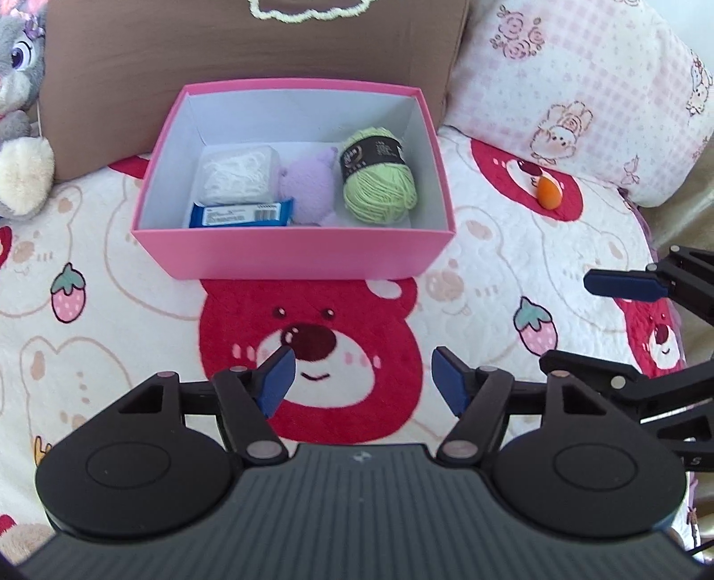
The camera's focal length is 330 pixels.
From the look of it, the purple plush seen at <310, 188> is 35.1 centimetres from the camera.
Looking through the camera, the blue packet seen at <241, 214> is about 33.6 centimetres away.
Of the spot at pixel <578, 150> and the green yarn seen at <379, 183>, the shallower in depth is the green yarn seen at <379, 183>.
The spot at pixel <578, 396> appears at a camera distance of 7.6 centimetres.
Measured point to point, the bed quilt seen at <112, 312> and the purple plush seen at <310, 188> are 26.7 centimetres apart.
Looking through the camera, the spot at pixel <315, 26> is about 29.4 centimetres away.
The scene depth at the bed quilt seen at <112, 312> is 29.3 centimetres.
The distance of the green yarn seen at <379, 183> from the blue packet seen at <241, 214> is about 14.9 centimetres.
